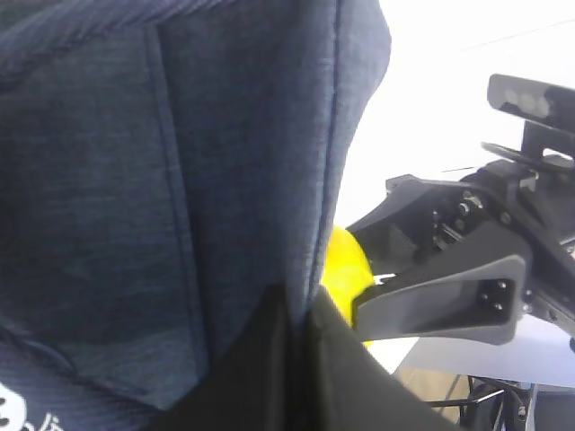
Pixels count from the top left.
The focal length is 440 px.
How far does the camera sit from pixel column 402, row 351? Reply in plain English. The z-distance from the camera to pixel column 402, row 351 is 0.639 m.
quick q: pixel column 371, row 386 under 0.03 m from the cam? no
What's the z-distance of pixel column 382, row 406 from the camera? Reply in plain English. Pixel column 382, row 406 appears at a camera distance of 0.067 m.
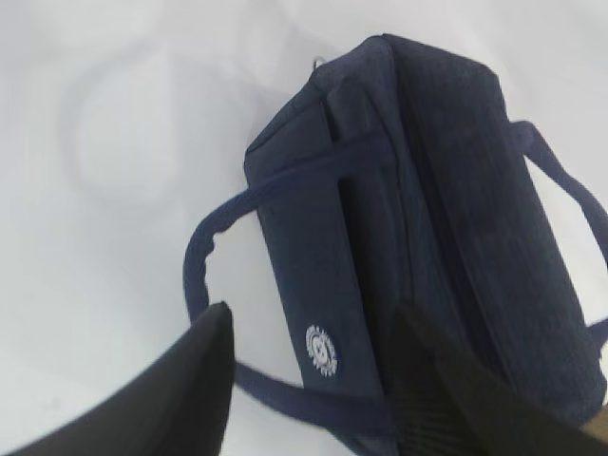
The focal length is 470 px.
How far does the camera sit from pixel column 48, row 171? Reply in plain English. The z-distance from the camera to pixel column 48, row 171 is 0.349 m.
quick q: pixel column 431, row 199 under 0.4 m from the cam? yes
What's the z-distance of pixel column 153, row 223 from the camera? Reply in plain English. Pixel column 153, row 223 appears at a camera distance of 0.363 m.
